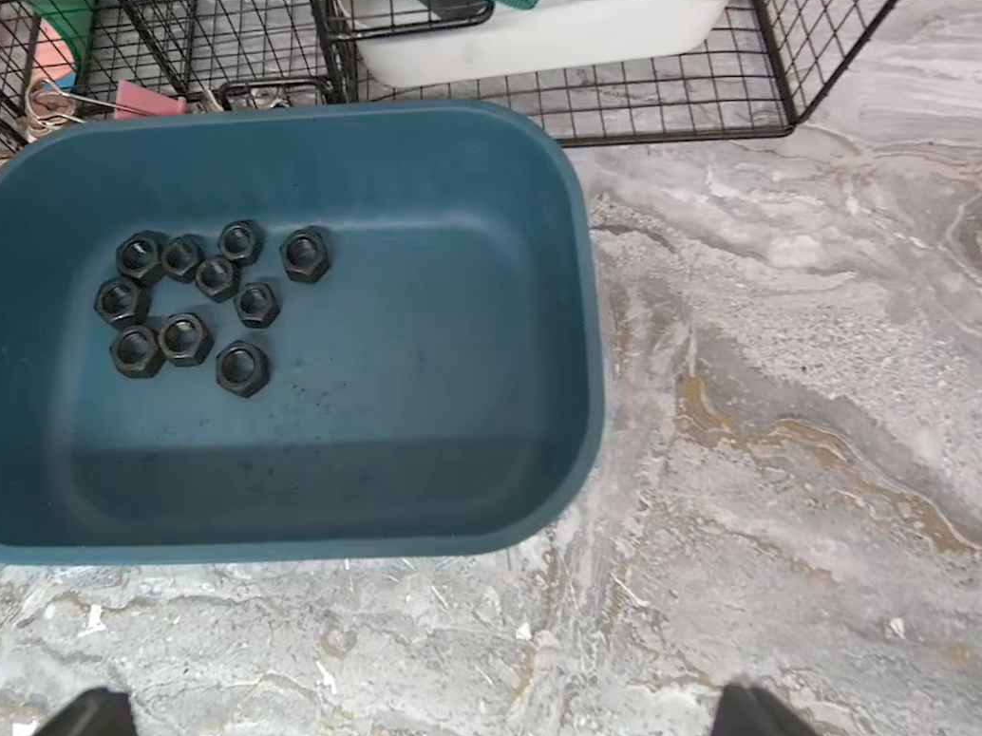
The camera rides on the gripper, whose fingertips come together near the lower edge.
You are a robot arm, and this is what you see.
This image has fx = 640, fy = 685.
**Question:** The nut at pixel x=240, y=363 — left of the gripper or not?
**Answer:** yes

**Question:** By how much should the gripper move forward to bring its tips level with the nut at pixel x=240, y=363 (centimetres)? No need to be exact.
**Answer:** about 20 cm

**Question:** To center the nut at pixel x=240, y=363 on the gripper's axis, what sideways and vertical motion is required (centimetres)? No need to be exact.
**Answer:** left: 9 cm; down: 5 cm

